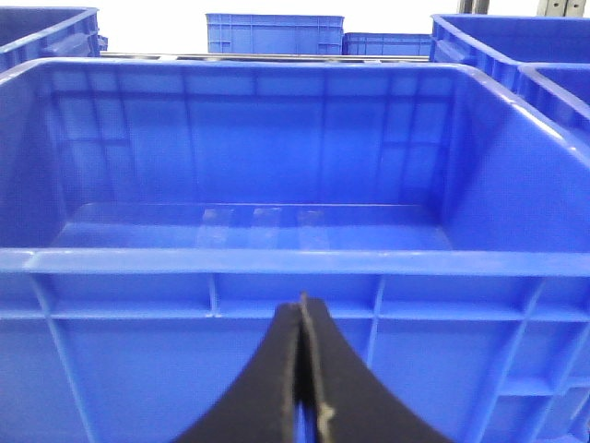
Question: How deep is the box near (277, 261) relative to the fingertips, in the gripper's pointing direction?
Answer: That'd be 2.0 in.

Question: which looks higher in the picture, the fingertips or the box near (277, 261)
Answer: In the picture, the box near (277, 261) appears higher than the fingertips.

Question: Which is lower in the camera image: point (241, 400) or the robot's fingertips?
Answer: Point (241, 400) is lower in the camera image.

